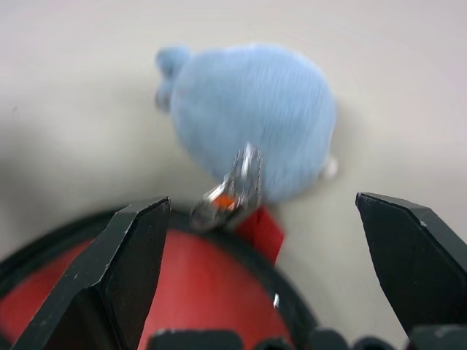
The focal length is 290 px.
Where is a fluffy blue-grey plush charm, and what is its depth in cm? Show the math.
Location: (260, 95)
Edges: (174, 126), (334, 122)
Size in the image = √((334 − 174)² + (126 − 122)²) = 160 px
Real size ≈ 8.3 cm
Distance from the camera = focal length × real size / size in the image = 290 × 8.3 / 160 = 15.0 cm
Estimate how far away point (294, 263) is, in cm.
14.4
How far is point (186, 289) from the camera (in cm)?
13.1
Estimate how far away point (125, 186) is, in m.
0.18
